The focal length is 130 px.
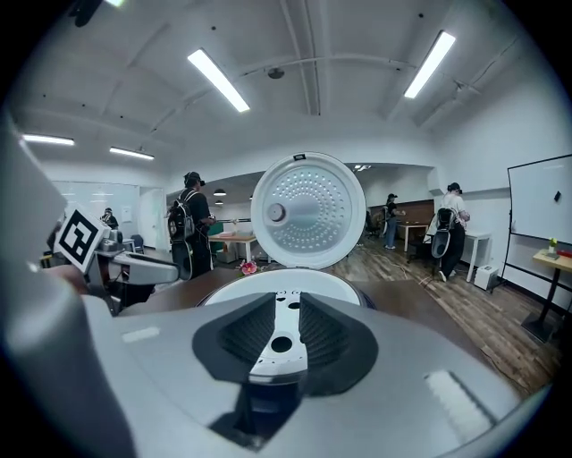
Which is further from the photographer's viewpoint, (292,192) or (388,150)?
(388,150)

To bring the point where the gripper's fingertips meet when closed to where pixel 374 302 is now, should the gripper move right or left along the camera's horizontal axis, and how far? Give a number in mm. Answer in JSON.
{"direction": "right", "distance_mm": 345}

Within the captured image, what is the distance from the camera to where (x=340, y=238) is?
29.6 cm

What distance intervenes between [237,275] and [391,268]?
2.728m

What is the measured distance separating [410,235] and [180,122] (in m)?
6.786

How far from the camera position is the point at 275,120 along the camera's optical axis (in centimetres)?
269.5

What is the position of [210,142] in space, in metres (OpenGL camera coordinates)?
(-2.159, 2.359, -3.138)

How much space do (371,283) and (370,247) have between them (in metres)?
3.757

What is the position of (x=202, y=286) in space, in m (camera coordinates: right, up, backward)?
(-0.452, -0.314, -0.617)

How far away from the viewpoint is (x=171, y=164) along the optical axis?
3.649 m

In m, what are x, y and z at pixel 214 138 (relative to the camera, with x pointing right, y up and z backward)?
(-2.033, 2.451, -3.084)

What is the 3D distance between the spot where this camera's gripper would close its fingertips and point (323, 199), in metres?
0.244

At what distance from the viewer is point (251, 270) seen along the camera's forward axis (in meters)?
0.548

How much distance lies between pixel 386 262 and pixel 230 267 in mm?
3378

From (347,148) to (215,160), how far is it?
10.691 ft

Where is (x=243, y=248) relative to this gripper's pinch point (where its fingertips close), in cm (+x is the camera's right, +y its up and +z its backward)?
(-106.8, -45.4, -307.8)

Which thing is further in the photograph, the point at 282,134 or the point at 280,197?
the point at 282,134

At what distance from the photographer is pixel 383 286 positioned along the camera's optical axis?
52.9 cm

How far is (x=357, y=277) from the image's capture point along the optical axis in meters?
2.063

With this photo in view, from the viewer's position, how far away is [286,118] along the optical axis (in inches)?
104.02

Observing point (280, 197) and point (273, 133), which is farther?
point (273, 133)

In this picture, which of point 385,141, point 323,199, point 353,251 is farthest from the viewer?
point 353,251

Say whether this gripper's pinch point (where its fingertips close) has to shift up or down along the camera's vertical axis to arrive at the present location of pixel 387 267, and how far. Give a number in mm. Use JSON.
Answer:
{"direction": "down", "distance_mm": 738}

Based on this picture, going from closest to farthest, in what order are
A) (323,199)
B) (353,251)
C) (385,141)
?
(323,199), (385,141), (353,251)

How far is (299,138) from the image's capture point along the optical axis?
2.676 meters

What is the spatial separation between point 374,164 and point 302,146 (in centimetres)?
158.5

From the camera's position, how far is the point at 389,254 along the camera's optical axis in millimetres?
2940
